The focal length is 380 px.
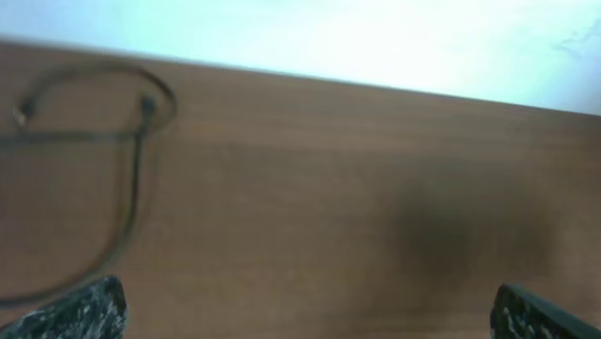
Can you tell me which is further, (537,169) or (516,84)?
(516,84)

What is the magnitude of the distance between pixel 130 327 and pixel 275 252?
15.4 cm

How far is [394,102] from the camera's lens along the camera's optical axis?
2.084ft

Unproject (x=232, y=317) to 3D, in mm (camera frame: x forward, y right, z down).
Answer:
(372, -65, 142)

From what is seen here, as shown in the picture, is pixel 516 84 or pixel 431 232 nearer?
pixel 431 232

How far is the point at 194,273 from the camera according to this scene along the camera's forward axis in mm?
387

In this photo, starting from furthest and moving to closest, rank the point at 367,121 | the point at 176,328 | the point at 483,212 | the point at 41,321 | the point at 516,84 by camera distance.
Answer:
the point at 516,84
the point at 367,121
the point at 483,212
the point at 176,328
the point at 41,321

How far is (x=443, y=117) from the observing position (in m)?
0.645

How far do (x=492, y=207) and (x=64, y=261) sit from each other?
53.5 cm

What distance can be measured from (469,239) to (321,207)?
206 mm

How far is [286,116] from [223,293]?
0.266 metres

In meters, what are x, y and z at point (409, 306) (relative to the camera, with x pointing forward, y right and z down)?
(0.423, 0.121, 0.153)

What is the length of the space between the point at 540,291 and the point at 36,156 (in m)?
0.620

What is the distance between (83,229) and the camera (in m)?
0.386

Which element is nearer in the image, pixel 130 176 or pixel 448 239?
pixel 130 176

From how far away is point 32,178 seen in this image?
40.3 cm

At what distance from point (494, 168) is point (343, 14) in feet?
1.108

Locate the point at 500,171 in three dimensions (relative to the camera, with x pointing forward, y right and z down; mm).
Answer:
(601, 321, 4)

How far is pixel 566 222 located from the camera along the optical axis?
1.869ft

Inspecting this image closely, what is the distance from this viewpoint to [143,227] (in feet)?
1.321

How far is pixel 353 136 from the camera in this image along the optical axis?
561 millimetres

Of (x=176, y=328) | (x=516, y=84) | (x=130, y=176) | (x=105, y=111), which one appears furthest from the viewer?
(x=516, y=84)

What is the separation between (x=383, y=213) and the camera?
19.33 inches
